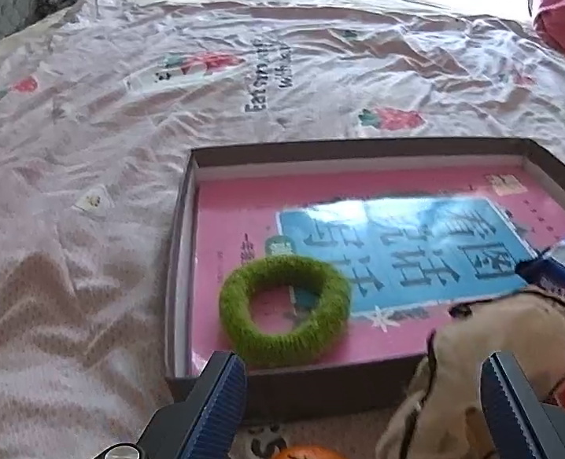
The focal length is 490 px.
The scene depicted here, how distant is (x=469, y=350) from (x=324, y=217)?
211mm

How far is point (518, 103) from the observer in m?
0.55

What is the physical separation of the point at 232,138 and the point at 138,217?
0.14 meters

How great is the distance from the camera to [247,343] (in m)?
0.22

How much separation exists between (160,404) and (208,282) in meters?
0.09

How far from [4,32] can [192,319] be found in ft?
3.39

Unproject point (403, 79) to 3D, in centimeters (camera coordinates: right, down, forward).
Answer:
(14.9, -19.1, 58.3)

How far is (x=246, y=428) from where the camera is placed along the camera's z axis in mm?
206

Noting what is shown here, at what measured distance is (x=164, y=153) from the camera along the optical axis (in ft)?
1.37

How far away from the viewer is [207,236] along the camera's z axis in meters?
0.33

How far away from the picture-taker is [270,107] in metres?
0.51

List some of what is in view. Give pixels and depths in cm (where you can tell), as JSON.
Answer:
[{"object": "green ring", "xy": [286, 299]}, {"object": "tray", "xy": [182, 247]}, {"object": "beige pouch", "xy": [500, 340]}, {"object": "pink book", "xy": [376, 239], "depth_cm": 31.9}]

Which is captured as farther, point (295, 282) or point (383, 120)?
point (383, 120)

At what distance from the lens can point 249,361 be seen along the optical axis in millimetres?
223

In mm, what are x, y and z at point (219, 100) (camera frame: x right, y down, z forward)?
(-71, -138, 514)

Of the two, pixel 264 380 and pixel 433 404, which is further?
pixel 264 380

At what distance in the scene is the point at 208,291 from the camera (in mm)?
281

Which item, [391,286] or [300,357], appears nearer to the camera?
[300,357]
